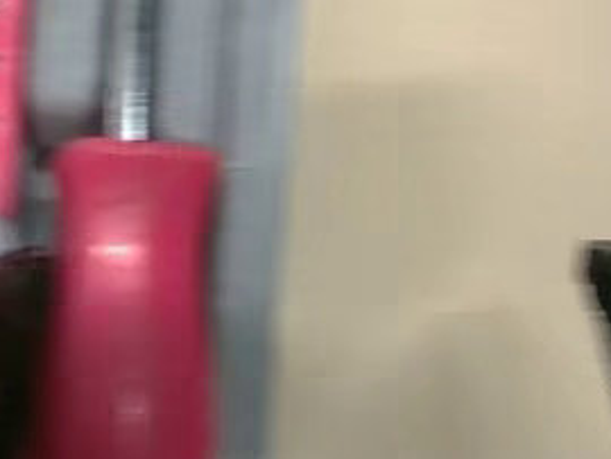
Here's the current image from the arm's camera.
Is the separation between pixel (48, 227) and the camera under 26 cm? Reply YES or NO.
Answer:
YES.
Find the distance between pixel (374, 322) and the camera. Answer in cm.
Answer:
13.2 cm.
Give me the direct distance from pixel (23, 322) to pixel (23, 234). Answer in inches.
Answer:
0.9 in.
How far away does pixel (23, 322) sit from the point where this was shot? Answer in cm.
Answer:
8.5 cm.
